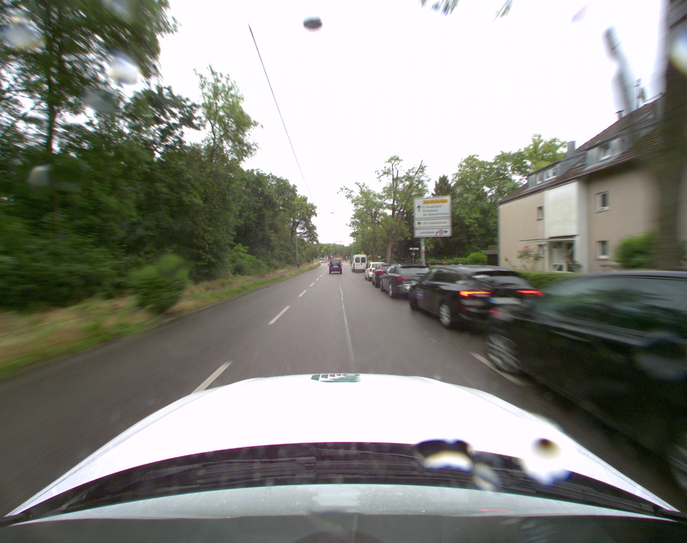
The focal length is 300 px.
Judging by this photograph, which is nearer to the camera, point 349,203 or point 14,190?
point 14,190

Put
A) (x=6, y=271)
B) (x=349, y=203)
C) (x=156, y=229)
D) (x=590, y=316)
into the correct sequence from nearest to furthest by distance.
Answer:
(x=590, y=316) < (x=6, y=271) < (x=156, y=229) < (x=349, y=203)

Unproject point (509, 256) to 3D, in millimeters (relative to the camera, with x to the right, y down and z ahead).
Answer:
(13859, -1266, 25687)

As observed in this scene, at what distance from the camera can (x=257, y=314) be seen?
349 inches

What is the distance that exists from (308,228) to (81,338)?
71.5 meters

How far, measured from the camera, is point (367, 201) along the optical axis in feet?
104

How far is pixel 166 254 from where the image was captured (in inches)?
714

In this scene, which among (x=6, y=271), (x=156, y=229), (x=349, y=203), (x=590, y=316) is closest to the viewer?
(x=590, y=316)

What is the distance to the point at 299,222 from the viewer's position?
77.2m

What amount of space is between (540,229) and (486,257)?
6.78 metres

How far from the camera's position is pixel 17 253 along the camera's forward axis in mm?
9668

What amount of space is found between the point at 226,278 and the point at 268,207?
774 inches

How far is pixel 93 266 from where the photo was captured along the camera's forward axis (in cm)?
1288

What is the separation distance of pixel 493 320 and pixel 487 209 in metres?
36.7

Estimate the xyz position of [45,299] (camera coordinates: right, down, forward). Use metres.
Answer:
(-13.52, 1.25, 12.99)

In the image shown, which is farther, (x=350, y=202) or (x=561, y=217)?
(x=350, y=202)

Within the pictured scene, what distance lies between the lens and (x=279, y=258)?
61.8 meters

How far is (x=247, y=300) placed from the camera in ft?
41.0

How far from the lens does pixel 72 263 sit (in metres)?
12.2

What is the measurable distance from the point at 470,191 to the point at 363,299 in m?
30.3

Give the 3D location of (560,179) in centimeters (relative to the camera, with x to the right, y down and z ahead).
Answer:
(1386, -581, 1951)

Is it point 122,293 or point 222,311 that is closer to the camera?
point 222,311

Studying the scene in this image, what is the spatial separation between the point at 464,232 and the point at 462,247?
2.01 m
